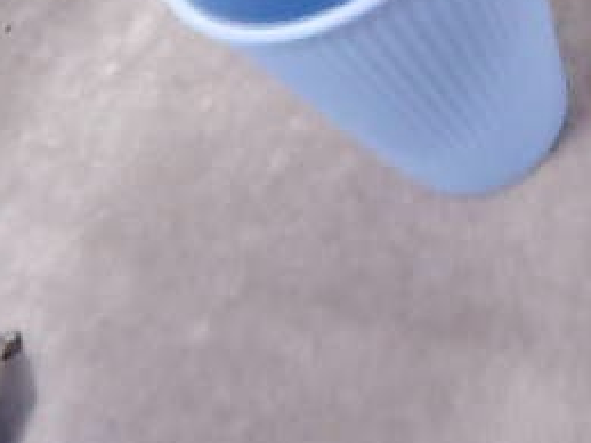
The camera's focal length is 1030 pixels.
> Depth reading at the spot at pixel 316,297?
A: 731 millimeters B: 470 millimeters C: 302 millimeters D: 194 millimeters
C
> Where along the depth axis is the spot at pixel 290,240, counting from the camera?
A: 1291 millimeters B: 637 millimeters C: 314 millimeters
C
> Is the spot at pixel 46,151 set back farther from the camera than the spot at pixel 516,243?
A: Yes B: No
A
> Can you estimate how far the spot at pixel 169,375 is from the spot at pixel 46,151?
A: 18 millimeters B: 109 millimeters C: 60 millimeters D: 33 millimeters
B
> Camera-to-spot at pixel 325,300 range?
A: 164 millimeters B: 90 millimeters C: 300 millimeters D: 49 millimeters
C
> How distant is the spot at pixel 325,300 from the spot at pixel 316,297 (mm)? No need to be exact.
3 millimeters
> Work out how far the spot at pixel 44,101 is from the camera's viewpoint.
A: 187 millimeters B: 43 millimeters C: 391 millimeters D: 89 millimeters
C
